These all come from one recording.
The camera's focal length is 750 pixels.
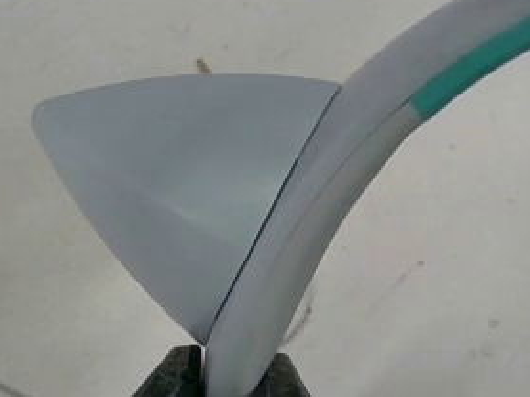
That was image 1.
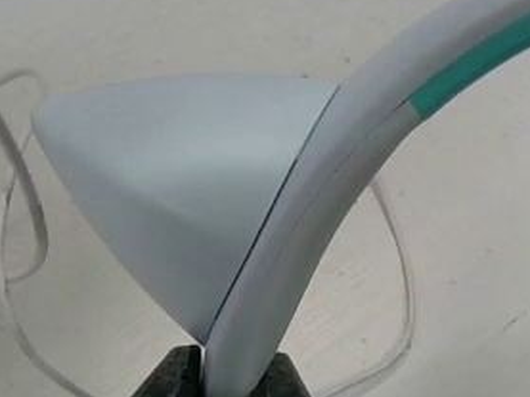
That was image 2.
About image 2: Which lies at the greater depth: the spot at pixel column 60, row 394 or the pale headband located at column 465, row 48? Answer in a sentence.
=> Depth comparison of the spot at pixel column 60, row 394 and the pale headband located at column 465, row 48: the farther is the spot at pixel column 60, row 394.
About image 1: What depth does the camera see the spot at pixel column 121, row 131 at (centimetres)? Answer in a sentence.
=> The depth of the spot at pixel column 121, row 131 is 13.8 centimeters.
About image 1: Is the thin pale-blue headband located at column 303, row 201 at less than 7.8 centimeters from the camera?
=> No.
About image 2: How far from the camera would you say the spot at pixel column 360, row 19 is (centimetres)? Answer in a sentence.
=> The spot at pixel column 360, row 19 sits 42.2 centimeters from the camera.
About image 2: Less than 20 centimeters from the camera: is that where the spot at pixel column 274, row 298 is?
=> Yes.
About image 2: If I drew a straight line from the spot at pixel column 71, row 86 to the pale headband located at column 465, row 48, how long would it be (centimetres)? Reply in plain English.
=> Straight-line distance, the spot at pixel column 71, row 86 to the pale headband located at column 465, row 48: 29.7 centimeters.
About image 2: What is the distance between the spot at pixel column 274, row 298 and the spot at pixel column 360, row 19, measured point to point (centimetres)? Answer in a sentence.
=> The straight-line distance between the spot at pixel column 274, row 298 and the spot at pixel column 360, row 19 is 31.8 centimeters.
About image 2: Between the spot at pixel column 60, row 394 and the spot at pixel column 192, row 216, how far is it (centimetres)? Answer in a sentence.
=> distance from the spot at pixel column 192, row 216 to the spot at pixel column 60, row 394 is roughly 21.4 centimeters
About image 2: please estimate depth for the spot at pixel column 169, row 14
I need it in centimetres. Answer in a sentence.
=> The distance from the camera to the spot at pixel column 169, row 14 is 40.9 centimeters.
